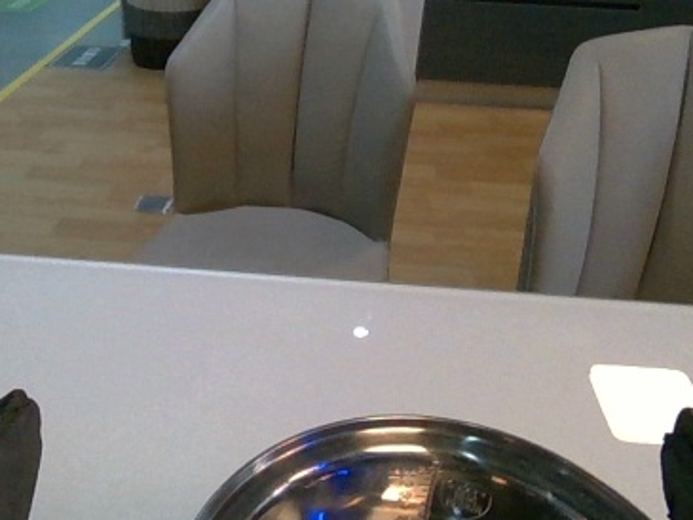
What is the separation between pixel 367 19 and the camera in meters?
1.336

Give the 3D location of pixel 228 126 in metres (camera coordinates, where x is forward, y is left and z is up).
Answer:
(1.473, 0.231, 0.262)

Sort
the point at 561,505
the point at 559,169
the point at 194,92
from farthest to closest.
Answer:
the point at 194,92
the point at 559,169
the point at 561,505

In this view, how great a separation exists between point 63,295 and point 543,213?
698mm

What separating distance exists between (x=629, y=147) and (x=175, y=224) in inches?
33.89

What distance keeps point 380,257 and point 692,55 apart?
0.608m

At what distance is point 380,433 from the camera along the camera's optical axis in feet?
1.339

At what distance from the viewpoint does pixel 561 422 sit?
2.130ft

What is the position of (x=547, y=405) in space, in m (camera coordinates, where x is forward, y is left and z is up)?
(0.667, -0.172, -0.125)

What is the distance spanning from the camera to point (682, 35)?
114.1 cm

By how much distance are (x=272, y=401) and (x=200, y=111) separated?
909 mm

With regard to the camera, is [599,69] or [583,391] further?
[599,69]

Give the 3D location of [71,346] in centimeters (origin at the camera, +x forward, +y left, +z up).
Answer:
(68.6, 25.6, -8.1)

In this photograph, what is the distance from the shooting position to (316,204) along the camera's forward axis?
1.570 m

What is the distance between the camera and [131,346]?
0.692 metres

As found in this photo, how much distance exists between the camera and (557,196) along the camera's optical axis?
112.2 centimetres

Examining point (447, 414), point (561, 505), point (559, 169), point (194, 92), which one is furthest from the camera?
point (194, 92)

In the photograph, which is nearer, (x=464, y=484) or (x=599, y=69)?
(x=464, y=484)

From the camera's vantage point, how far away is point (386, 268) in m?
1.415

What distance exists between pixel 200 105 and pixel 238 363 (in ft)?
2.797

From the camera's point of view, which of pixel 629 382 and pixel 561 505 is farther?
pixel 629 382

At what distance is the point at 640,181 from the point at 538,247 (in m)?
0.177

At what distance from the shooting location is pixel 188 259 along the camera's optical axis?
4.629 ft
